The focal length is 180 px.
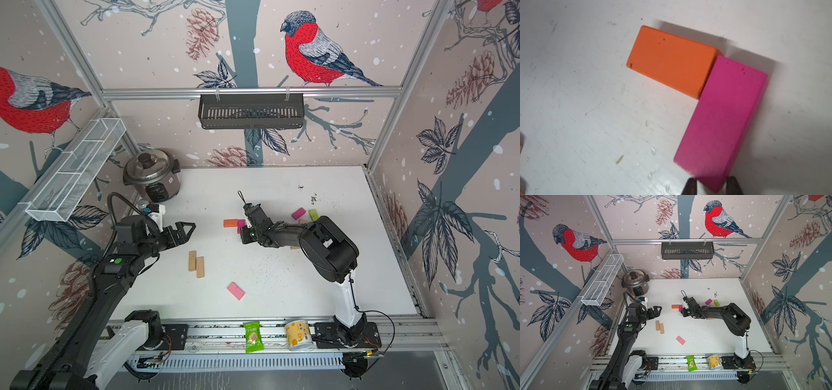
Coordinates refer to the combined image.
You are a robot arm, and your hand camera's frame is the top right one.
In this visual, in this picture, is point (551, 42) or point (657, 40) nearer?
point (657, 40)

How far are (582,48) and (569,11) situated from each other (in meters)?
0.05

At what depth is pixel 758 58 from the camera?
0.10 metres

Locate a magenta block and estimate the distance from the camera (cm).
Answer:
[720, 124], 9.0 cm

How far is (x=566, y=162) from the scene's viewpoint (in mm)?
169

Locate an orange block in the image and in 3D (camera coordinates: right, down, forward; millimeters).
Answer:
(671, 59), at (-1, -22, 110)

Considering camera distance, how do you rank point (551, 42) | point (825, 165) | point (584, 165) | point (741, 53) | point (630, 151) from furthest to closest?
point (551, 42)
point (584, 165)
point (630, 151)
point (741, 53)
point (825, 165)

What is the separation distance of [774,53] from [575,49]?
0.17 metres

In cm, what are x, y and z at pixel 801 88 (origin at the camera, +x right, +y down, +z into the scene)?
(6.5, -0.4, 8.2)

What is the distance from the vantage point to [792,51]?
0.281 ft

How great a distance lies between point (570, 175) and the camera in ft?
0.54

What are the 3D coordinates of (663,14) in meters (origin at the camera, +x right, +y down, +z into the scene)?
(-0.008, -0.058, 0.135)

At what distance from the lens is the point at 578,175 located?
159mm

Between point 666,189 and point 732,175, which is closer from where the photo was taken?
point 732,175

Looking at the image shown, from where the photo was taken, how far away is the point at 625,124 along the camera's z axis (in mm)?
141

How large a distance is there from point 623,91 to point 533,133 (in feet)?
0.36

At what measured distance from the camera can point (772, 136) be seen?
8.9 cm

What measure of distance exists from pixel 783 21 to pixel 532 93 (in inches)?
9.28

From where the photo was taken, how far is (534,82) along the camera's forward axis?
0.698ft
